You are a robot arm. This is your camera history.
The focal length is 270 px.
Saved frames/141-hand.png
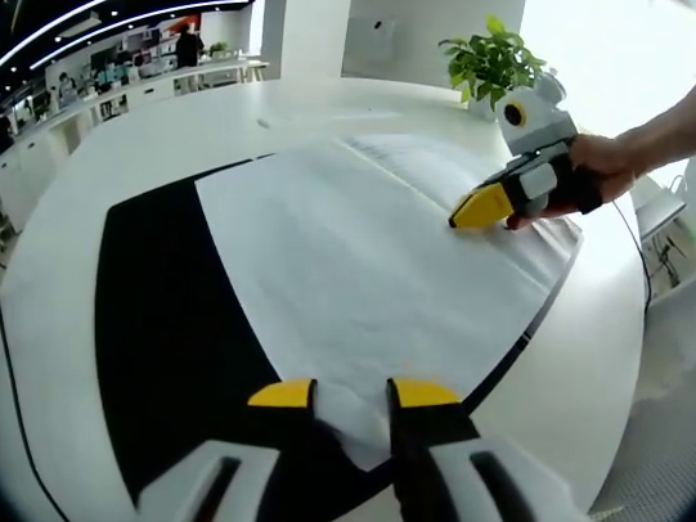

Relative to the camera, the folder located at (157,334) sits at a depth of 13 cm.
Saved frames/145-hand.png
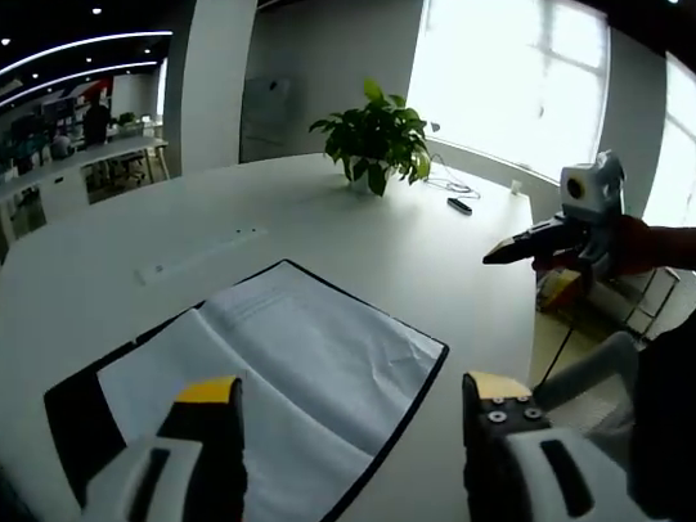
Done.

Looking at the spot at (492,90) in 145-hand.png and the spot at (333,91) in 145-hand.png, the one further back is the spot at (333,91) in 145-hand.png.
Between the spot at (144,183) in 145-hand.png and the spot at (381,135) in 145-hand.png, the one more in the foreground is the spot at (381,135) in 145-hand.png.
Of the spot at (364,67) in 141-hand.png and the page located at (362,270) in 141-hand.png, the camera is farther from the spot at (364,67) in 141-hand.png.
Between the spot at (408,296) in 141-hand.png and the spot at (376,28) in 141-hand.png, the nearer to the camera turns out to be the spot at (408,296) in 141-hand.png.
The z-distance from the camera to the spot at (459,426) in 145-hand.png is 24 cm.
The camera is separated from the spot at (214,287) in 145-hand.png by 39 cm.
